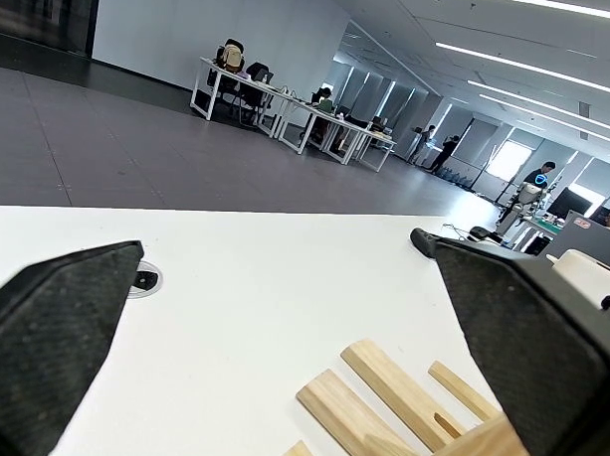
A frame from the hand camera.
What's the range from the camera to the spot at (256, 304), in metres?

0.369 m.

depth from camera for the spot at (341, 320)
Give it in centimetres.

41.3 cm.

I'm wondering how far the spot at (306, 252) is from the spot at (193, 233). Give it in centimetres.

19.7 cm.

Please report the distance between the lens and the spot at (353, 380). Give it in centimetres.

32.5 cm.

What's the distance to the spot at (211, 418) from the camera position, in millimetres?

231 mm.

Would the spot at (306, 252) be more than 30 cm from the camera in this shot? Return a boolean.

True

